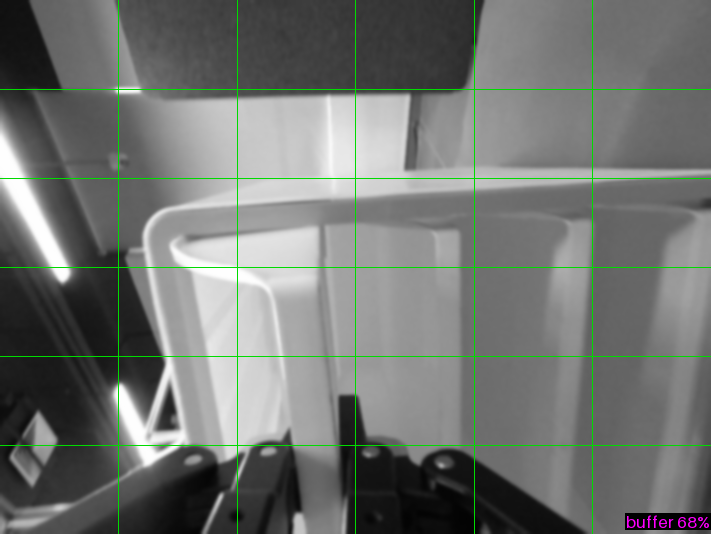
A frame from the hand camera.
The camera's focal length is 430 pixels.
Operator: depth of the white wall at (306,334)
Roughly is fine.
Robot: 0.12m.
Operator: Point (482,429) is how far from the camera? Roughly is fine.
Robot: 0.33m.
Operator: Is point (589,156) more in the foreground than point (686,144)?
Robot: No.
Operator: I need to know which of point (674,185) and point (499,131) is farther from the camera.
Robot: Point (499,131).
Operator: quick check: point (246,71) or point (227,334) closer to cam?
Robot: Point (227,334).
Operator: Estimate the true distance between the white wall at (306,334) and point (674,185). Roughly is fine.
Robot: 0.19m.
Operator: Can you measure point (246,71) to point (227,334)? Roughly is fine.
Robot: 2.51m.
